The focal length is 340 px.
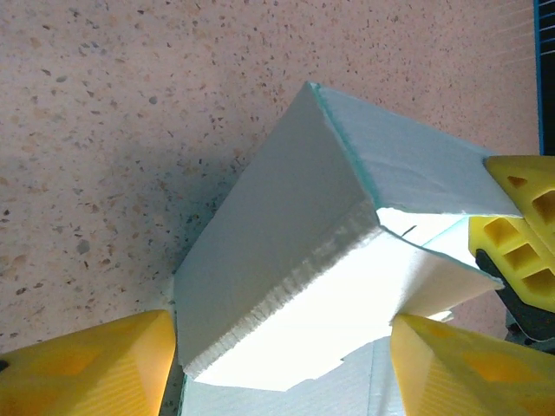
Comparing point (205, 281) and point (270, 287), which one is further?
point (205, 281)

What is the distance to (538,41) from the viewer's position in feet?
1.74

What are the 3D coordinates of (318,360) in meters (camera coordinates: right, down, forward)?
(0.014, 0.050, 0.110)

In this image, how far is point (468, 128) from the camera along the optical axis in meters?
0.35

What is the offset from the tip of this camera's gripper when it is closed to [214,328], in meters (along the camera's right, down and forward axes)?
(-0.019, 0.001, 0.004)

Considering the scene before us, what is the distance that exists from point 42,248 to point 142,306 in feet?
0.14

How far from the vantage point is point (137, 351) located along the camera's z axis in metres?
0.07

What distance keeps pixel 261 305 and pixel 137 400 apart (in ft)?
0.11

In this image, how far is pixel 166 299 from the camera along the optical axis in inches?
5.65

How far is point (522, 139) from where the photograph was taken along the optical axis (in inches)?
18.84

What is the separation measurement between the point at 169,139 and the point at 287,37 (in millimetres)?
90

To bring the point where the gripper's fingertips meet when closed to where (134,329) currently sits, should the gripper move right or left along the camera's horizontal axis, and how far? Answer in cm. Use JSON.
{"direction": "left", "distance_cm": 3.4}

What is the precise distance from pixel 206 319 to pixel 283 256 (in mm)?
41

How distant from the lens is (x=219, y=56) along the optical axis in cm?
15.5

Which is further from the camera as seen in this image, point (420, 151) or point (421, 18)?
point (421, 18)

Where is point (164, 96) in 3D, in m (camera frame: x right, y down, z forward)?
(-0.047, -0.046, 0.139)

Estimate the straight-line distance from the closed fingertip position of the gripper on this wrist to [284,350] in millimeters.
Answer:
9

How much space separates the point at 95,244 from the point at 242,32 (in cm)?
11.7

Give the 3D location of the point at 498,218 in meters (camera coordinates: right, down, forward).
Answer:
(0.094, 0.005, 0.142)

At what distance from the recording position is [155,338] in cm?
8.2

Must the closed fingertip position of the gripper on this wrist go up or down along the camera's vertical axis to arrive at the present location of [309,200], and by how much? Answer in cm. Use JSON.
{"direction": "up", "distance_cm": 3.6}

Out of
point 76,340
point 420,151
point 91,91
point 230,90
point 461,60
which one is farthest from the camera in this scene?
point 461,60

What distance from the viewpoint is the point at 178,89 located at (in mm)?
143

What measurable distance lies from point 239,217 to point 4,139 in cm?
7.9

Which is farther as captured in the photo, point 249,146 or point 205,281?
point 249,146

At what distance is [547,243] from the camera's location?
122 millimetres

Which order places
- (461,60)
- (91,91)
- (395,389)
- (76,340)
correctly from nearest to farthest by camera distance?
(76,340), (91,91), (395,389), (461,60)
